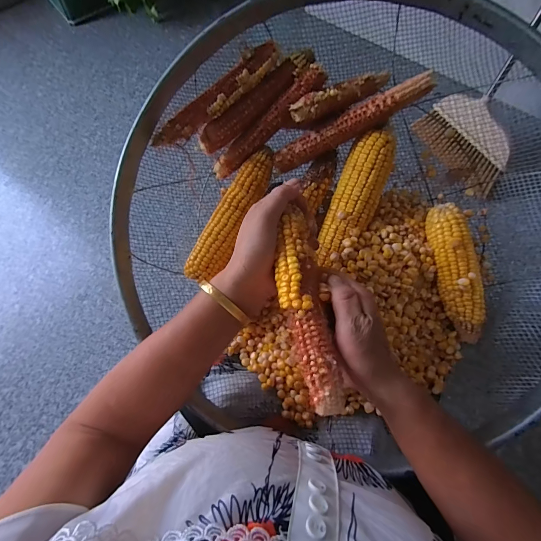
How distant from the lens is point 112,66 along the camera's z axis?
3.659 ft

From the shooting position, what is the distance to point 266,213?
0.287 metres

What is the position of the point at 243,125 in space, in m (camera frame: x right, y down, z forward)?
(-0.033, -0.178, 0.398)

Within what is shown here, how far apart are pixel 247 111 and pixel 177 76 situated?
0.282ft

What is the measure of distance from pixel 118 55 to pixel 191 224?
3.489 ft

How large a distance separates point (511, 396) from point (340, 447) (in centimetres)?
18.9

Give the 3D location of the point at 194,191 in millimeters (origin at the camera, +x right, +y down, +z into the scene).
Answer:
(-104, -107, 436)

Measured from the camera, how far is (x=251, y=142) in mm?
404

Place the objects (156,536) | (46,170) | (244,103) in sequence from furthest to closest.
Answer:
1. (46,170)
2. (244,103)
3. (156,536)

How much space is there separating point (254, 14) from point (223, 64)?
6.0cm

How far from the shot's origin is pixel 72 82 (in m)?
1.096

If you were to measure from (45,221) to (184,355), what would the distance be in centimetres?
86.2

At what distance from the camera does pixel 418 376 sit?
37.5 cm

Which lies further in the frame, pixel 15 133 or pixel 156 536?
pixel 15 133

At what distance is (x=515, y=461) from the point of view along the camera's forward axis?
682 mm

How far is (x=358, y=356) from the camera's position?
10.37 inches

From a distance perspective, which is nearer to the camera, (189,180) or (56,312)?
(189,180)

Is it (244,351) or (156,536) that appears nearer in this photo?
(156,536)

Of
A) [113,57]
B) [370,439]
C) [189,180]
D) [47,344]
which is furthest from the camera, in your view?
[113,57]

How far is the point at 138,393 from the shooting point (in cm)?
28.6

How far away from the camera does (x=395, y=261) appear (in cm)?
37.8

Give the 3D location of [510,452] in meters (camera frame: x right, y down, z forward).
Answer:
(0.514, 0.391, 0.689)

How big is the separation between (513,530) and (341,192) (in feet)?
1.109
